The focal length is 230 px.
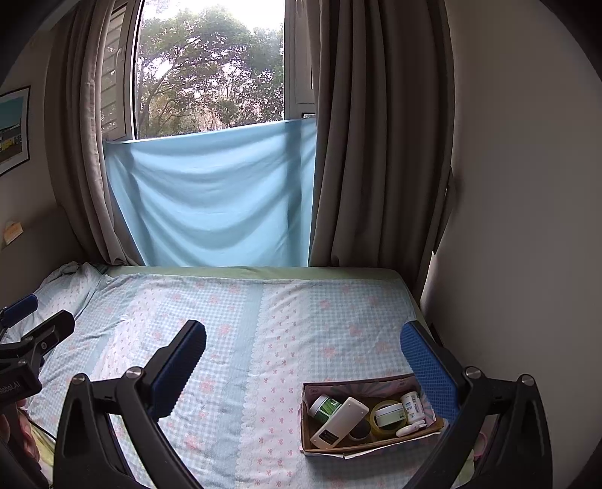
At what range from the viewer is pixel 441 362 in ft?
0.245

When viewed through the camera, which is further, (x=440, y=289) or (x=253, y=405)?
(x=440, y=289)

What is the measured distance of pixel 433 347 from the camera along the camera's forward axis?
0.084 meters

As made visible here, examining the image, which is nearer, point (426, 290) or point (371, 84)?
point (371, 84)

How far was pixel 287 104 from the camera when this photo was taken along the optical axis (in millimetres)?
873

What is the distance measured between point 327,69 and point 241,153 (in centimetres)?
55.0

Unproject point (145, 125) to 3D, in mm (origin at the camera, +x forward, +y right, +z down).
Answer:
(886, -846, -715)

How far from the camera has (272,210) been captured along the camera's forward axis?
1130 mm

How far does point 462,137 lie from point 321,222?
69.1 cm

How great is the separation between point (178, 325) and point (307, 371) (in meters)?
0.489

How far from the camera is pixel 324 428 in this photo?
0.411m

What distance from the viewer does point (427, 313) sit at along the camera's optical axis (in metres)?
0.988

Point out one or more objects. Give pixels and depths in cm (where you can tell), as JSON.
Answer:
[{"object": "white remote", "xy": [341, 421], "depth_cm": 40.6}, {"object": "open cardboard box", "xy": [380, 444], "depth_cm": 33.7}, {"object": "green-labelled bottle", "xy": [324, 407], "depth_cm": 45.0}, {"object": "wall", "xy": [508, 226]}, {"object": "small white bottle", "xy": [412, 406], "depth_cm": 43.7}]

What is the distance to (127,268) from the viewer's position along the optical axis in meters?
1.007

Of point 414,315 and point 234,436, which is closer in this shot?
point 234,436

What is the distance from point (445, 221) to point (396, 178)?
27.1 centimetres

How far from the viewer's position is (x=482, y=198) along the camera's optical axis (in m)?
0.588

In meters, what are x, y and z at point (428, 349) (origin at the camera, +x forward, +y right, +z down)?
(0.085, 0.056, 0.041)
